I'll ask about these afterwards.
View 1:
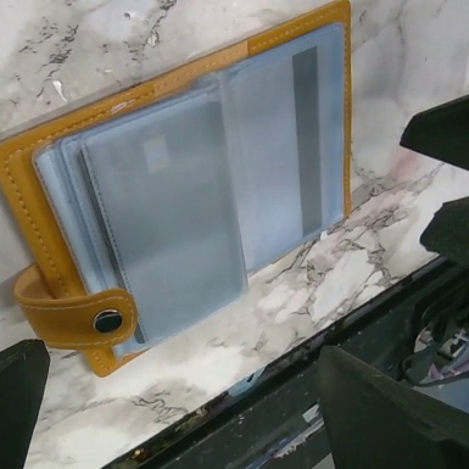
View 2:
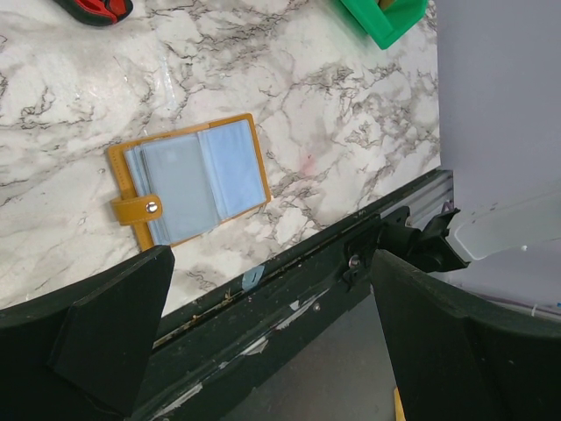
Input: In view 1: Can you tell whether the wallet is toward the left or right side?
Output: left
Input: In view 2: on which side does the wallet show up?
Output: left
